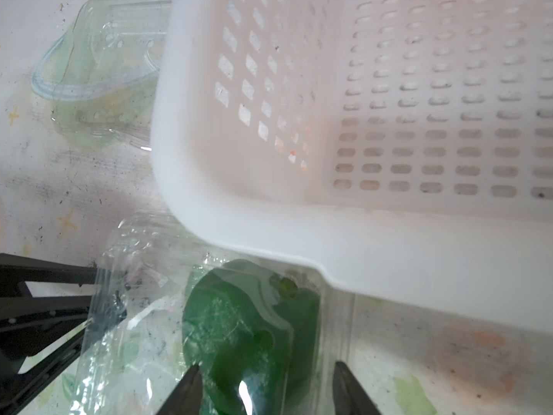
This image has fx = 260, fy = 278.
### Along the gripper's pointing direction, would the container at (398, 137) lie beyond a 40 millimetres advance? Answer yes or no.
yes

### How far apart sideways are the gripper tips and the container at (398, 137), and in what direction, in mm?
78 millimetres to the right

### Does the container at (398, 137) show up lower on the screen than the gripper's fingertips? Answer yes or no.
no

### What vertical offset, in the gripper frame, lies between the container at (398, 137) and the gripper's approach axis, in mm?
63 millimetres up

